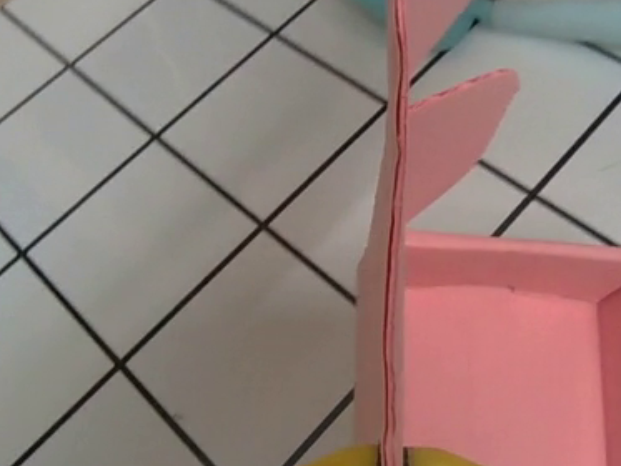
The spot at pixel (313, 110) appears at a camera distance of 38.6 cm.
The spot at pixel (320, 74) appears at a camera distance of 39.9 cm.
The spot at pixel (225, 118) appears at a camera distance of 40.0 cm.
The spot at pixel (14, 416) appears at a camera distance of 33.8 cm.
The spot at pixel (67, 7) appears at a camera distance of 49.0 cm.
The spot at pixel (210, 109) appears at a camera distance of 40.7 cm.
